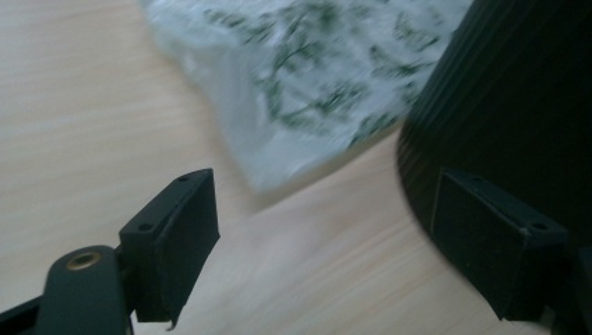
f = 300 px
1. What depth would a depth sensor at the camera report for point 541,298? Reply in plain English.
Maybe 2.5 inches.
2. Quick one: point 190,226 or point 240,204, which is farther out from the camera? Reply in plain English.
Point 240,204, I'd say.
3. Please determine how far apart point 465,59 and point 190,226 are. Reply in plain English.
They're about 6.0 inches apart.
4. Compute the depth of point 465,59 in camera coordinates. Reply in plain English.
I'd say 6.0 inches.
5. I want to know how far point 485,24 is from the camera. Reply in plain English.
It's about 5.5 inches away.
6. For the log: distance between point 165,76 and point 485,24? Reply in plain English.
Estimated: 8.2 inches.
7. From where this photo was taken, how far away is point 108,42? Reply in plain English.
It's about 9.5 inches away.
